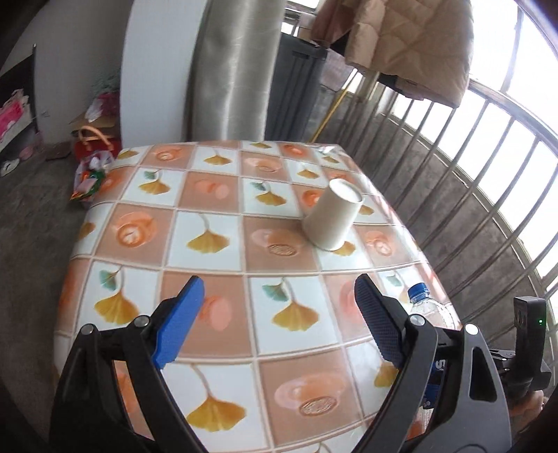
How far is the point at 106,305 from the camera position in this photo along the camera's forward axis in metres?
0.150

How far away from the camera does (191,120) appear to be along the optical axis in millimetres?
700

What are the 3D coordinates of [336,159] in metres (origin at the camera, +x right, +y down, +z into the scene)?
(0.155, -0.171, 0.557)

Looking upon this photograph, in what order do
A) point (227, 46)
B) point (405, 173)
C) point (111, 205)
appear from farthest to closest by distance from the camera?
point (405, 173)
point (227, 46)
point (111, 205)

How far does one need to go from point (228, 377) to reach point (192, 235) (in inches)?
6.73

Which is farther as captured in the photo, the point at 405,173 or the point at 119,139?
the point at 405,173

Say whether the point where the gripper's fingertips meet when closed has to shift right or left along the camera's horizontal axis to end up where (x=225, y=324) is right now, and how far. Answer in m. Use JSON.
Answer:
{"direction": "left", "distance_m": 0.053}

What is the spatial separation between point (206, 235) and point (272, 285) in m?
0.102

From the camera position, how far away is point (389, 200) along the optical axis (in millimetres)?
1161

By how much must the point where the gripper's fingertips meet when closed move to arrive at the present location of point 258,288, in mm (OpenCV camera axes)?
(-24, 38, 97)

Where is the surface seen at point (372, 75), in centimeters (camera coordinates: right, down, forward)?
(39.0, -62.0, 69.1)

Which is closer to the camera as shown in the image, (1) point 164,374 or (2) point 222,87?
(1) point 164,374

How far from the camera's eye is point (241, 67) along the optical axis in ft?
2.000

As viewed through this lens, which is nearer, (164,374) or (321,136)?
(164,374)

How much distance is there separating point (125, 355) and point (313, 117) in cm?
164.0

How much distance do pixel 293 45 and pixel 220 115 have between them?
400 mm

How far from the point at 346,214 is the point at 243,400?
23.9 cm

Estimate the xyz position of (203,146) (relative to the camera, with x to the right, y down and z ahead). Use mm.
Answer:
(-160, -157, 407)

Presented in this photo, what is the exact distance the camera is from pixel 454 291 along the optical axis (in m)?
0.667

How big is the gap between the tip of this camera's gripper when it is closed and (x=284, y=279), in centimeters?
12.0

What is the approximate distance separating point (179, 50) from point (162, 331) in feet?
2.708

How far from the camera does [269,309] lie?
0.213 meters

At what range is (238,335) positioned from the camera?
0.183 meters

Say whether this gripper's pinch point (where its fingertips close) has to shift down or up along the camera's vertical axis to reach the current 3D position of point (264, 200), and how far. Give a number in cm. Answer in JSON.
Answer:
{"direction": "up", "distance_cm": 7.0}

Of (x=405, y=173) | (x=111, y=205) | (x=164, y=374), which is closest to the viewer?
(x=164, y=374)

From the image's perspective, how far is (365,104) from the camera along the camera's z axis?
131.6cm

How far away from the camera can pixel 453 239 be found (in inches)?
31.94
